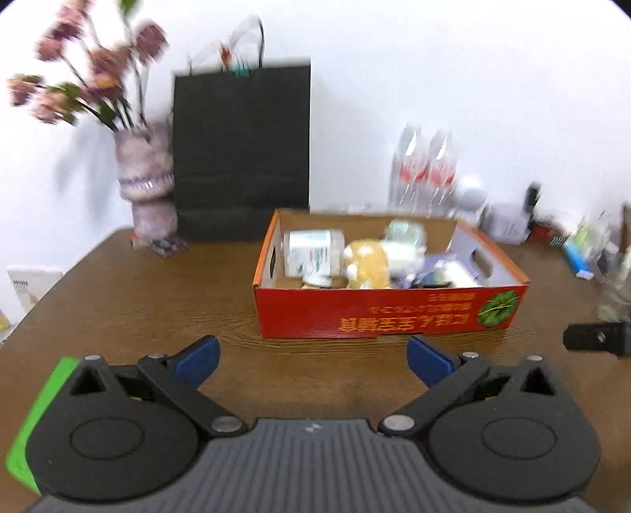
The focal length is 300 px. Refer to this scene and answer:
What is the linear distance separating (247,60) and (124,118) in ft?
0.88

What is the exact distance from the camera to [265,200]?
516 millimetres

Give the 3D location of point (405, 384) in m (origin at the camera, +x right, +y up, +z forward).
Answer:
(0.089, -0.118, 0.270)

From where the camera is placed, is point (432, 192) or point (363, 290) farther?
point (432, 192)

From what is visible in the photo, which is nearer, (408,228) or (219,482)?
(219,482)

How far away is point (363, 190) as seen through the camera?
2.065 ft

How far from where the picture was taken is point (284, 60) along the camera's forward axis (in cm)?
48.5

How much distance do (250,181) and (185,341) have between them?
0.30 meters

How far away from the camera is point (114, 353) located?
282 mm

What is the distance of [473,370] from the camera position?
0.08 meters

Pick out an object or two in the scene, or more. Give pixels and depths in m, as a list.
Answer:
- yellow-and-white plush toy (364, 262): 0.377 m
- brown wooden desk (118, 299): 0.372 m

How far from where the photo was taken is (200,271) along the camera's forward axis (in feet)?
1.47

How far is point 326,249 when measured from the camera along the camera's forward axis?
1.340 ft

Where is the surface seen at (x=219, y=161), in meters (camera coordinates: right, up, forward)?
(-0.172, 0.185, 0.482)

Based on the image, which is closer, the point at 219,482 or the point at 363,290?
the point at 219,482

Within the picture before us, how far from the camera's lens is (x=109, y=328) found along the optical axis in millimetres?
316

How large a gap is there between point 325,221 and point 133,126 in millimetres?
401

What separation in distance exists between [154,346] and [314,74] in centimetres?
54.9
